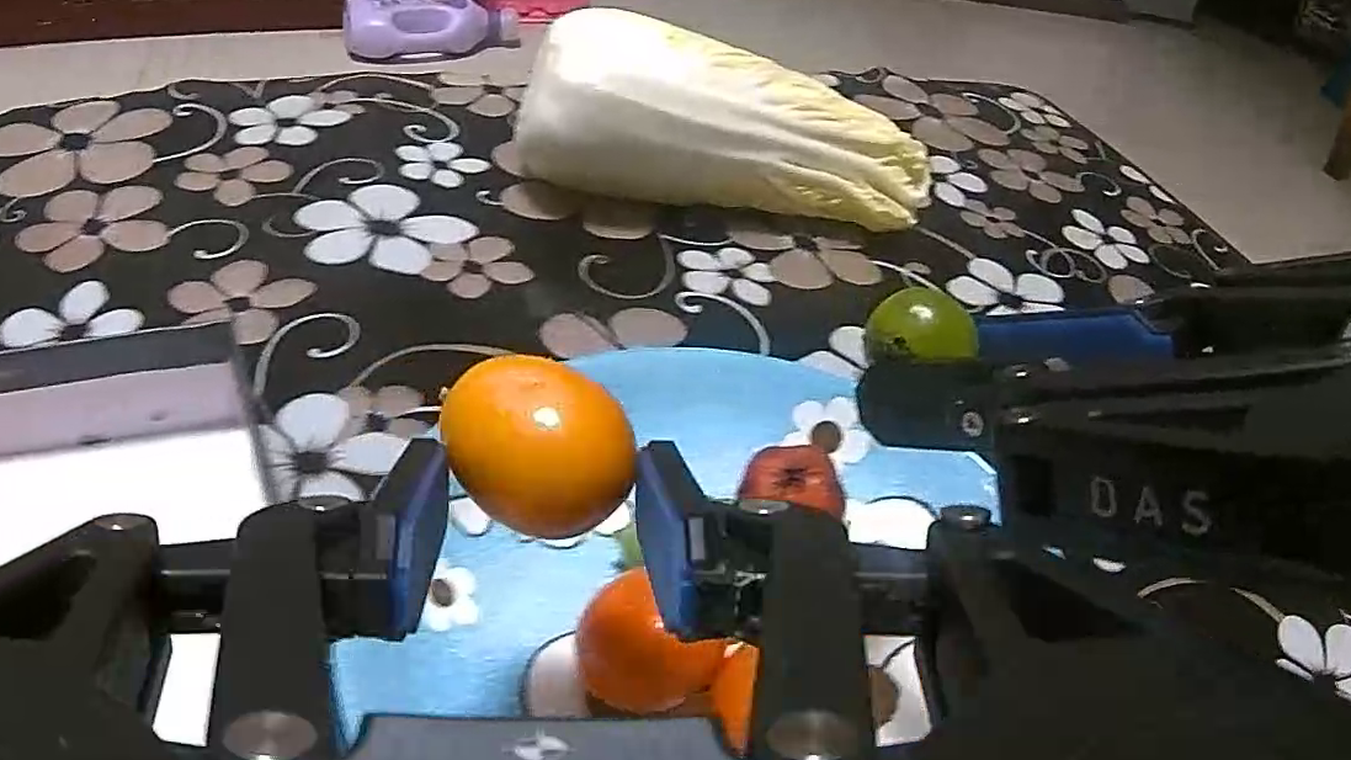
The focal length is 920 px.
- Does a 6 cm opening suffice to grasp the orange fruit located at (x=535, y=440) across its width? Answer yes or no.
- Yes.
